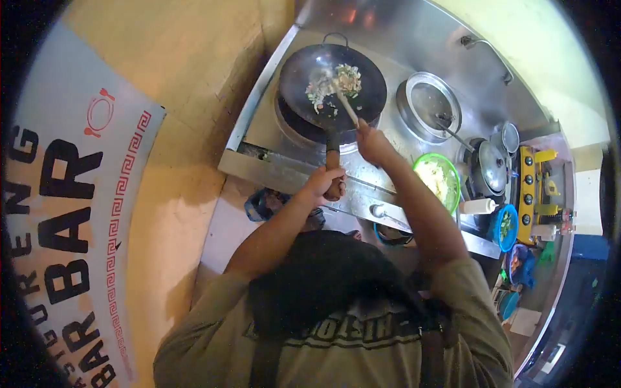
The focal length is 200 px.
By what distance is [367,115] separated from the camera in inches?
24.19

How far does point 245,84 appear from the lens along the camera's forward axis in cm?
96.2

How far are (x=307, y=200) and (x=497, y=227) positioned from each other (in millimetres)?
918

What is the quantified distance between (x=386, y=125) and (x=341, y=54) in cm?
32.8

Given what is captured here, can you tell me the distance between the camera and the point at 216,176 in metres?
1.111

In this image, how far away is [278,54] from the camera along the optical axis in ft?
2.156

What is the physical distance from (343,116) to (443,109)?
48.8 cm

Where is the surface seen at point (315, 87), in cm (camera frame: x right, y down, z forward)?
(1.6, -37.4, 64.0)

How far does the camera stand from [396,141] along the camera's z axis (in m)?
0.697

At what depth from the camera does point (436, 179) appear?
62.3 centimetres

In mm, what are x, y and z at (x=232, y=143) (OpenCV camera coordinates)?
(-266, -169, 627)

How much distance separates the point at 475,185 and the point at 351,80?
2.227 ft

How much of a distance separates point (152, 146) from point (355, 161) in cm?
71.4

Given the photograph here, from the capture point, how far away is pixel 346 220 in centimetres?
141.6

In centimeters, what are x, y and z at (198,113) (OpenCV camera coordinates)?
(-48.0, -33.9, 70.8)

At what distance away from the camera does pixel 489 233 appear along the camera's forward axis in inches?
26.63

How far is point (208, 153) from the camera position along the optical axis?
902 millimetres
